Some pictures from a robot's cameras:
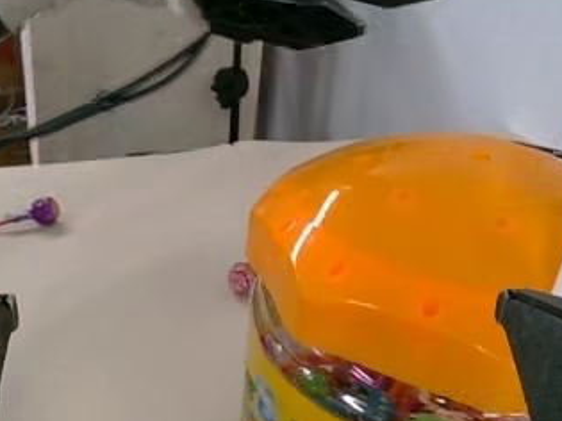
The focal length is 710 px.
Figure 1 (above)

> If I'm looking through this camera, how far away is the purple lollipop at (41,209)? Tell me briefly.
Depth: 23.2 inches.
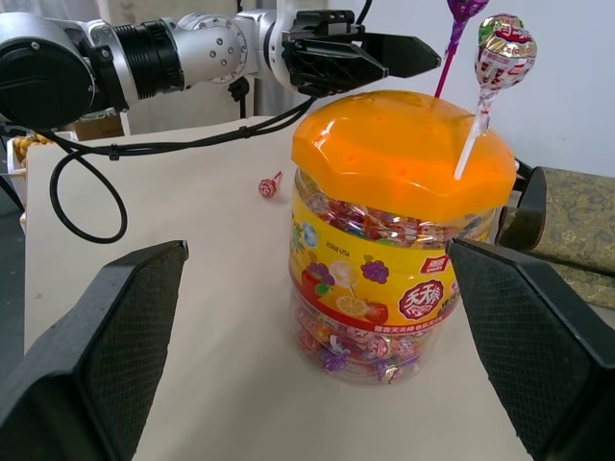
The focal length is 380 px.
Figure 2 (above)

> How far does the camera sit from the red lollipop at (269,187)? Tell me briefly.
Its depth is about 20.9 inches.
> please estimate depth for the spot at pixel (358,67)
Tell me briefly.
Roughly 10.8 inches from the viewpoint.
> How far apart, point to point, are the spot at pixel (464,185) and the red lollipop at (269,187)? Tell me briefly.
Looks like 13.9 inches.
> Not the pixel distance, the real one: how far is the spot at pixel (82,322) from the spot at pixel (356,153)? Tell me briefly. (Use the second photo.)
It's about 7.2 inches.
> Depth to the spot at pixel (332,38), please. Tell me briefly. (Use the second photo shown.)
I'd estimate 11.1 inches.
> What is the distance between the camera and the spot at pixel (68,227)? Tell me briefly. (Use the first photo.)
23.9 inches.
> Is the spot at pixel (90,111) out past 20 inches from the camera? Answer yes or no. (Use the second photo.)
No
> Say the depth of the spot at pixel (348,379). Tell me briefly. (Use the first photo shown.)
Roughly 8.5 inches from the viewpoint.
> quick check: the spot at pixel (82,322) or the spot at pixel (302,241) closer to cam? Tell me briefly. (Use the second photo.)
The spot at pixel (82,322) is nearer the lens.
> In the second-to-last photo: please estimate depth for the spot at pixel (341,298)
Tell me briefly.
The spot at pixel (341,298) sits about 8.2 inches away.
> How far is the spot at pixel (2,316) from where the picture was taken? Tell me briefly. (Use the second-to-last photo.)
Roughly 3.7 inches from the viewpoint.
